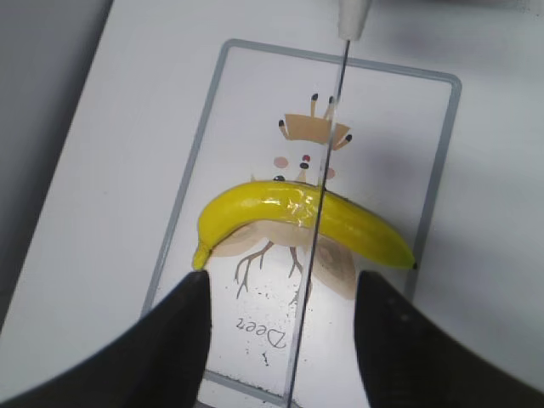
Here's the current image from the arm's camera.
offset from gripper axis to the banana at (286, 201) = right: 0.6 cm, then down: 5.2 cm
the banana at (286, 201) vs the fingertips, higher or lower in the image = higher
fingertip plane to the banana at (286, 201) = 21.0 cm
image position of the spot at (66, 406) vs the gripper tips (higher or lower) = lower
